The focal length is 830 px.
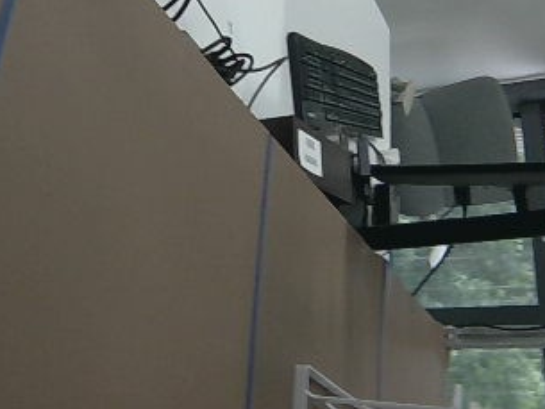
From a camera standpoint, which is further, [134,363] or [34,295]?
[134,363]

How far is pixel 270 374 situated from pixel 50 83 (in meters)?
0.335

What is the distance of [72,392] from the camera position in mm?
506

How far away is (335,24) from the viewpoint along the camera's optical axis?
4.187ft

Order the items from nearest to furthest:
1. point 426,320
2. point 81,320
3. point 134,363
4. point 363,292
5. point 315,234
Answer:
point 81,320 < point 134,363 < point 315,234 < point 363,292 < point 426,320

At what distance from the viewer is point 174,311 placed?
611 mm

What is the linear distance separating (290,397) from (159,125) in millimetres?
284

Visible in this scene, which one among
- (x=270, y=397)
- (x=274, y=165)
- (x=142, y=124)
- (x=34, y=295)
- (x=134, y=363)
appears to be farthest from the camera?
(x=274, y=165)

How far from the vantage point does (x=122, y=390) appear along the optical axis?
548 millimetres

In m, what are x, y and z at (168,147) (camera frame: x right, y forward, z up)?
(-0.079, 0.632, 0.044)

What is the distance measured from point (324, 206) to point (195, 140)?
0.246m

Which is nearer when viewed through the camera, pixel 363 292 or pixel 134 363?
pixel 134 363

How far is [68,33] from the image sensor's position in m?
0.540

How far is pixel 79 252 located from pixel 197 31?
0.430 metres

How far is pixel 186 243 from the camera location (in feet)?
2.088

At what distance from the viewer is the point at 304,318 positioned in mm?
802

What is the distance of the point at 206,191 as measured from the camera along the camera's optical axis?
2.206 ft

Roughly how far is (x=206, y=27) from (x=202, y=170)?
11.47 inches

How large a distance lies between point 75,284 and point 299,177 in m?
0.358

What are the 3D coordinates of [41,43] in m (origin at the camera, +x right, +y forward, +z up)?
(-0.147, 0.516, 0.102)

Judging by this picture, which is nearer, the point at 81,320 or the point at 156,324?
the point at 81,320

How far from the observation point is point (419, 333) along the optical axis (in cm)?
109.2

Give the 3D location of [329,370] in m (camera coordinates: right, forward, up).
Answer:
(0.055, 0.836, -0.162)
